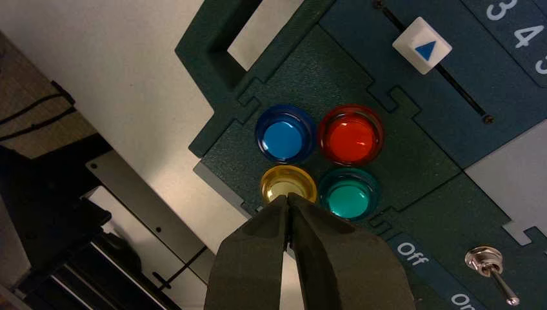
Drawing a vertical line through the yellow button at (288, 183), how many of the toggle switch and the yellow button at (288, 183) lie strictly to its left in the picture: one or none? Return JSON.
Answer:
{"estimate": "none"}
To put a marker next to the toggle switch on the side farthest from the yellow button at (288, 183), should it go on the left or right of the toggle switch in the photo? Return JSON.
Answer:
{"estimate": "right"}
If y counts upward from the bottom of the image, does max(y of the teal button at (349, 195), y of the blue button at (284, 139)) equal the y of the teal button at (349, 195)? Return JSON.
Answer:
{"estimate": "no"}
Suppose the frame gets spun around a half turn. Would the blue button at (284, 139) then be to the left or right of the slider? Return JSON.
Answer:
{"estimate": "right"}
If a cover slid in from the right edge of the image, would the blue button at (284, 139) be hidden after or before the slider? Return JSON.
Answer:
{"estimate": "after"}
